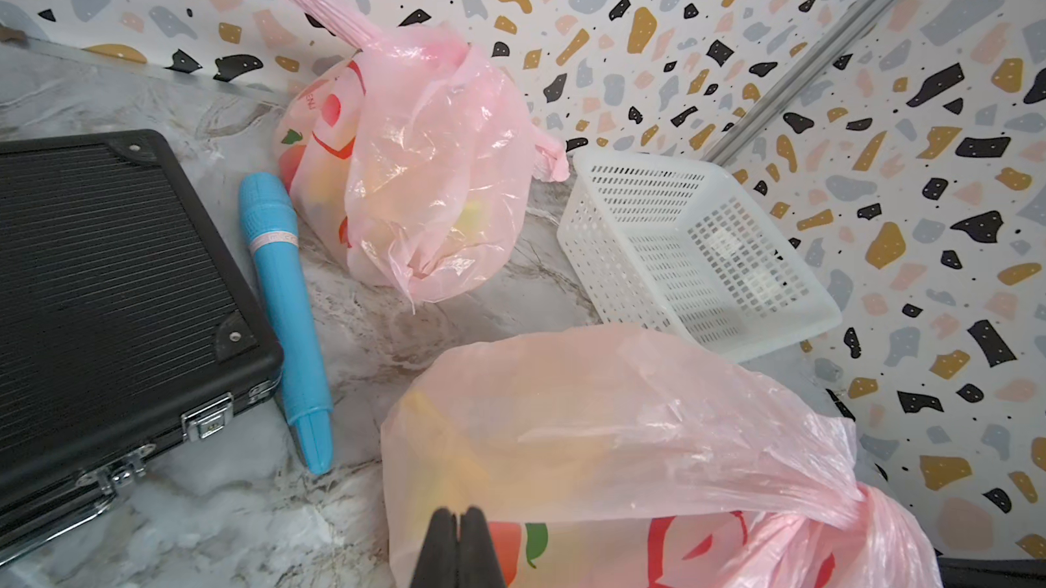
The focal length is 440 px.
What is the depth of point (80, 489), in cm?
21.5
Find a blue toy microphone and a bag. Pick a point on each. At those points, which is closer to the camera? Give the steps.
Blue toy microphone: pixel (267, 216), depth ≈ 35.0 cm
Bag: pixel (410, 146), depth ≈ 30.7 cm
Depths: 30.7 < 35.0
Closer to the camera: bag
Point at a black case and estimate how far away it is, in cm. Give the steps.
Pixel: (60, 338)
Edge pixels: (34, 140), (66, 530)
Size in the image = √((66 - 34)² + (530 - 140)²) = 391 px
Physical size ≈ 22.2 cm
Depth = focal length × physical size / size in the image = 440 × 22.2 / 391 = 25.0 cm
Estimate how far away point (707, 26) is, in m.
0.61
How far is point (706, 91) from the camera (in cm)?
71.5
